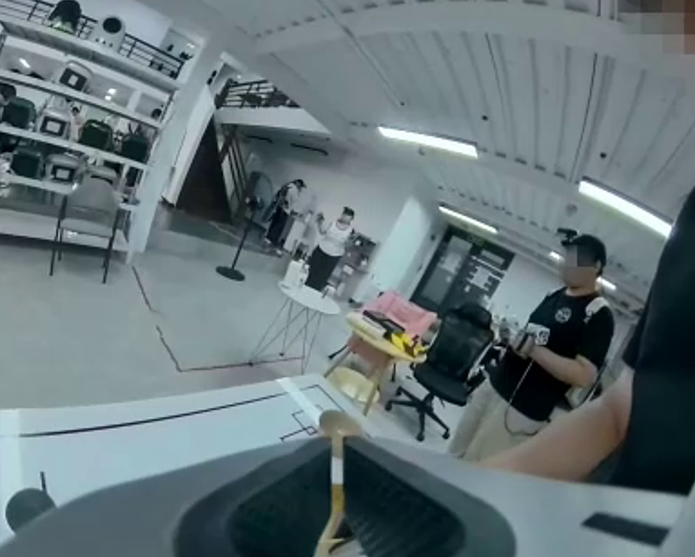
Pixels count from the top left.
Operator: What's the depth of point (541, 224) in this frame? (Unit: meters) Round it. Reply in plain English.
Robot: Seen from the camera, point (541, 224) lies at a depth of 4.0 meters.
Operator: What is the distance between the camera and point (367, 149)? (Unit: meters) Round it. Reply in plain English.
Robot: Point (367, 149) is at a depth of 4.9 meters.
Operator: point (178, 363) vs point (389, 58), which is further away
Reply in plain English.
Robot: Comparing how far point (178, 363) and point (389, 58) are from the camera, the farther is point (389, 58).
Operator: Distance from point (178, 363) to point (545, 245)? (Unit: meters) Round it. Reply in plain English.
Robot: As the crow flies, point (545, 245) to point (178, 363) is 5.3 meters.
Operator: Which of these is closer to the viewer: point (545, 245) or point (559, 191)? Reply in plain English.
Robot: Of point (545, 245) and point (559, 191), the one in front from the camera's view is point (559, 191).
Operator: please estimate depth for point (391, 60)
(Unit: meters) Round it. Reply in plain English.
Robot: Seen from the camera, point (391, 60) lies at a depth of 2.3 meters.
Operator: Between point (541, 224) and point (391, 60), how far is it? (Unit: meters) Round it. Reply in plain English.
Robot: A string stretched from point (391, 60) to point (541, 224) would measure 3.5 meters.
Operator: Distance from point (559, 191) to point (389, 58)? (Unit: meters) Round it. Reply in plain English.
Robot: The distance separating point (389, 58) and point (559, 191) is roughly 2.3 meters.
